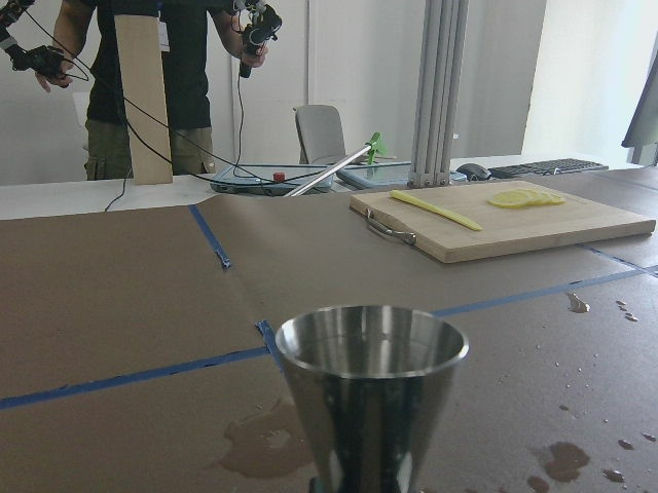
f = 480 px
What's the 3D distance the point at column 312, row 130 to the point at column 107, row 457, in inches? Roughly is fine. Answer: 79
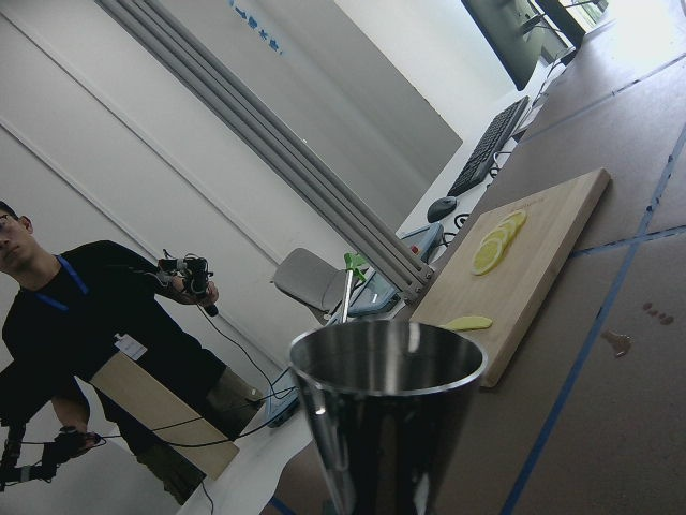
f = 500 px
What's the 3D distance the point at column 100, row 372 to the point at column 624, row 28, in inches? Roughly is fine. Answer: 54
